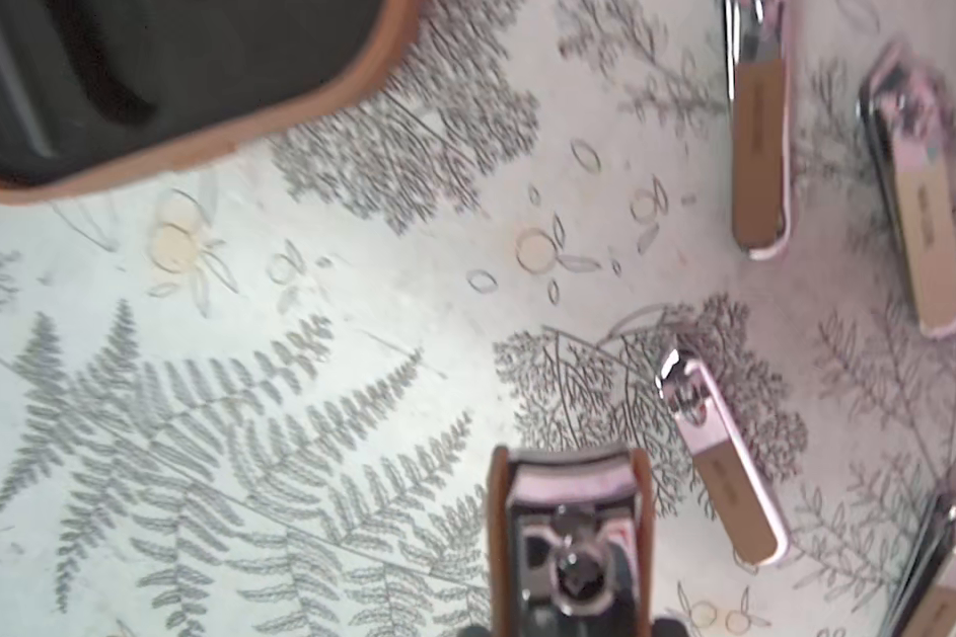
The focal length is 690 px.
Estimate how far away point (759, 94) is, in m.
0.138
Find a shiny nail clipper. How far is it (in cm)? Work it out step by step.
Position in the image: (690, 392)
Edges: (670, 350), (773, 563)
Size in the image = sqrt((773 - 670)^2 + (563 - 350)^2) = 237 px
True size: about 5.7 cm
Depth = focal length * true size / size in the image = 690 * 5.7 / 237 = 16.6 cm
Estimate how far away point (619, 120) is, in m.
0.149
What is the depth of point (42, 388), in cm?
16.1
